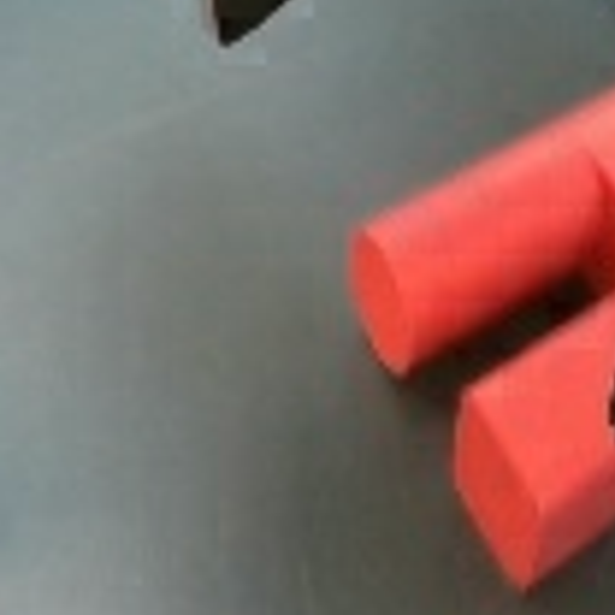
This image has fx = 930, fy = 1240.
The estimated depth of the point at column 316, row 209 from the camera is 21.8cm.
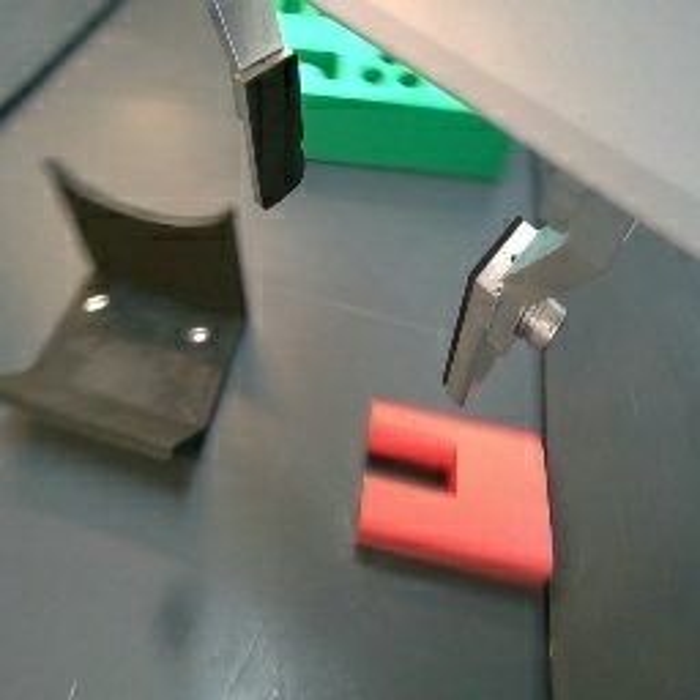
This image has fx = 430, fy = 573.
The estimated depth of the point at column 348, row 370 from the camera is 28.9cm.
